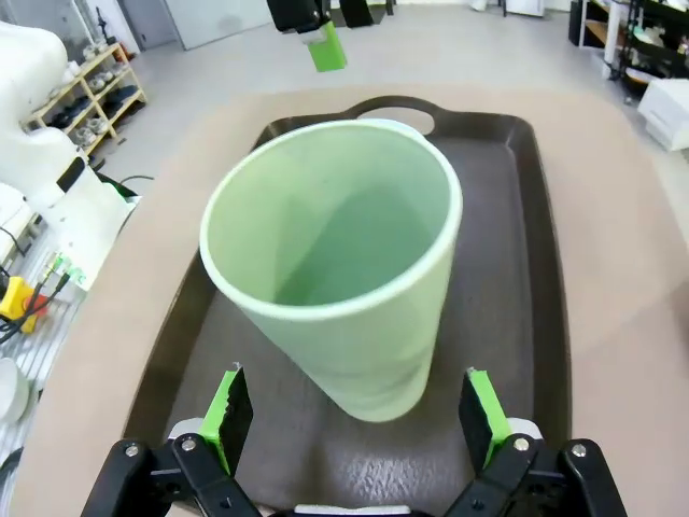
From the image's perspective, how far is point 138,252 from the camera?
37.0 cm

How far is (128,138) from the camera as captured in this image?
2436 millimetres

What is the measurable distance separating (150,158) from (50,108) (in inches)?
40.20

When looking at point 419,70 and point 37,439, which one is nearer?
point 37,439

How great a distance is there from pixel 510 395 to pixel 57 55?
0.65 metres

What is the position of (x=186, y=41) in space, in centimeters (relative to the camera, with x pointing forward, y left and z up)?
(332.2, 169.3, 234.5)

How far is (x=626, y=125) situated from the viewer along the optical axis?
0.35 meters

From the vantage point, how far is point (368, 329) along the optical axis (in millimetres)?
109

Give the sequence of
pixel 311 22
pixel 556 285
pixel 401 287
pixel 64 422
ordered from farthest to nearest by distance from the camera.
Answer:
1. pixel 64 422
2. pixel 556 285
3. pixel 311 22
4. pixel 401 287

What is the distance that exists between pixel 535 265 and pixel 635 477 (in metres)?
0.17

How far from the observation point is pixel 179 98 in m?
2.63

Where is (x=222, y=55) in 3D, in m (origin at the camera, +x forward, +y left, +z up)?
(3.007, 1.144, 1.900)

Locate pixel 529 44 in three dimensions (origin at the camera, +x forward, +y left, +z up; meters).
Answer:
(2.259, -1.271, 1.590)

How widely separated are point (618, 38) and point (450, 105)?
229.6 cm

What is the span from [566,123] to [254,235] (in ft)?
1.25

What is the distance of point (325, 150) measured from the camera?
156 millimetres

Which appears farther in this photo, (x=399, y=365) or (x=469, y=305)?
(x=469, y=305)

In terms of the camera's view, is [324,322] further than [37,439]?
No

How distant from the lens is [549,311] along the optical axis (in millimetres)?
237

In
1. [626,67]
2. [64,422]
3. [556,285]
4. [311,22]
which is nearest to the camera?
[311,22]

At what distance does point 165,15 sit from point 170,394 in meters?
4.59

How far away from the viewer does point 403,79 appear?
214.3cm

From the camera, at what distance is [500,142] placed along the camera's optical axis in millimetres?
354
